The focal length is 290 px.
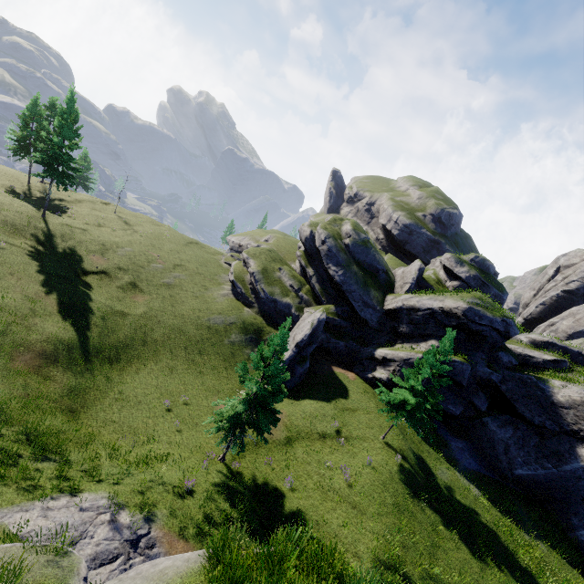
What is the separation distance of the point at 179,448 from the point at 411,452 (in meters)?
18.2

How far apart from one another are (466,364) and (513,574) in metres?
13.4

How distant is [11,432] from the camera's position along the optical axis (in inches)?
578

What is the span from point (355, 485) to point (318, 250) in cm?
2772

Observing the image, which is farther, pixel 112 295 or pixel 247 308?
pixel 247 308

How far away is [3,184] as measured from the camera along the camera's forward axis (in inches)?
1672

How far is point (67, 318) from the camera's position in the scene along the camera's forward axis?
81.3 feet

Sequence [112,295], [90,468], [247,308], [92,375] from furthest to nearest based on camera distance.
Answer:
[247,308], [112,295], [92,375], [90,468]

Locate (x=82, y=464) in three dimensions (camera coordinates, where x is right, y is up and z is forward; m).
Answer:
(-10.44, -8.57, 14.55)

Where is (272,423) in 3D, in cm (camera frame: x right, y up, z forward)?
(-114, -764, 1692)

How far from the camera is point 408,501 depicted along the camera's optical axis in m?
19.6

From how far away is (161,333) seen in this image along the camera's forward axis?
30562 mm

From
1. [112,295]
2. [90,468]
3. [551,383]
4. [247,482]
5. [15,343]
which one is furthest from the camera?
[112,295]

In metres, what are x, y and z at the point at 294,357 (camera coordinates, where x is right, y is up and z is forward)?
(0.23, -6.68, 29.88)

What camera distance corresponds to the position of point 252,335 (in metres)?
35.1

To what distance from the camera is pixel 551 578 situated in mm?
18875

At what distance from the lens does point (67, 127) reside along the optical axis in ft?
104

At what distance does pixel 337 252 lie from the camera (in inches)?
1423

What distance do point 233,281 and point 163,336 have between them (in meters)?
12.6

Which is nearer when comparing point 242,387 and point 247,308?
point 242,387

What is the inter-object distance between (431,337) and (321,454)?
15.3 m

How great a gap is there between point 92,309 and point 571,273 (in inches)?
2889

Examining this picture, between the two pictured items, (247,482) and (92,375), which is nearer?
(247,482)
